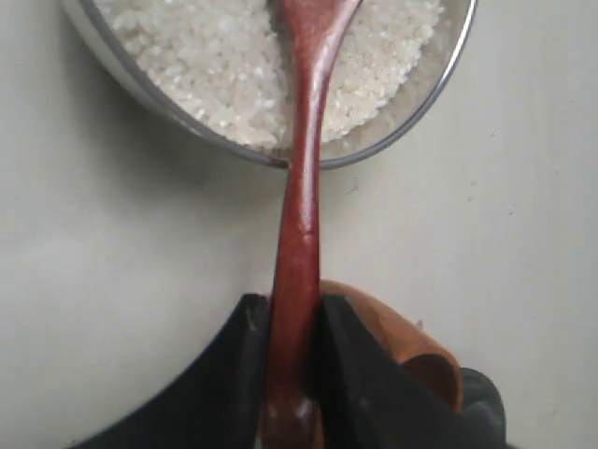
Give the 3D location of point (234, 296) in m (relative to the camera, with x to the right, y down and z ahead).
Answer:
(-0.028, 0.040, 0.203)

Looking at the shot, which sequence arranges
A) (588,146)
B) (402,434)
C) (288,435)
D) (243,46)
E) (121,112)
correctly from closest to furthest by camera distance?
(402,434) → (288,435) → (243,46) → (121,112) → (588,146)

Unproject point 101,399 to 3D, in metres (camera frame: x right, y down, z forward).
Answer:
(-0.075, 0.074, 0.177)

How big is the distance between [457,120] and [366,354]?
0.217 m

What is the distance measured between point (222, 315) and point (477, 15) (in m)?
0.215

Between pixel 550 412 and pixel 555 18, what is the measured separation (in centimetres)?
36.5

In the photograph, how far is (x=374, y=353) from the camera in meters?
0.088

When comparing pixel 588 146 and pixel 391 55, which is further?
pixel 588 146

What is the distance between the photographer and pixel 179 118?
0.106 meters

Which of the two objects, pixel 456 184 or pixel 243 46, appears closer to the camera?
pixel 243 46

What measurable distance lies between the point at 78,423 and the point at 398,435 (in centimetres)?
15.5

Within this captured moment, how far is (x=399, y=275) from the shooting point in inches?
10.60

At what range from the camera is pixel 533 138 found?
326 millimetres

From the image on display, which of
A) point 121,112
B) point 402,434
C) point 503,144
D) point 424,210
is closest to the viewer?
point 402,434

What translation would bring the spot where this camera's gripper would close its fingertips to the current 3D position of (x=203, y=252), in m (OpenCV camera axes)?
(-0.038, -0.013, 0.069)

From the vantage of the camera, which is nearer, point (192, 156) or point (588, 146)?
point (192, 156)

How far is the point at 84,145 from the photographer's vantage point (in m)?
0.155

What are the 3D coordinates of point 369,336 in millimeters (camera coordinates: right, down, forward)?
(15, 27, 95)

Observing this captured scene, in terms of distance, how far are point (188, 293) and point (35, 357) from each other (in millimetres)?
56

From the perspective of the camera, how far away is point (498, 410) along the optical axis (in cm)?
34.2

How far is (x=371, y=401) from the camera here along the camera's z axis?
0.234 feet

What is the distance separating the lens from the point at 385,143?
14.7 cm

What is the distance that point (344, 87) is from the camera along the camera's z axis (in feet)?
0.492

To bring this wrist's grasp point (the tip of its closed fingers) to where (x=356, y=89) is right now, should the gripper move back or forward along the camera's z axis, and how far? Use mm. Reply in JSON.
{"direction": "forward", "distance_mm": 33}

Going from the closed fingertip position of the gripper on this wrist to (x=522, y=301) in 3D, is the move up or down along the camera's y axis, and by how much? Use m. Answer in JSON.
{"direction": "down", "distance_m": 0.045}

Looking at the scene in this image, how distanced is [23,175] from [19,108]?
0.020 meters

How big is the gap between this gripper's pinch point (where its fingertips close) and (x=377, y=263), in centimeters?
14.2
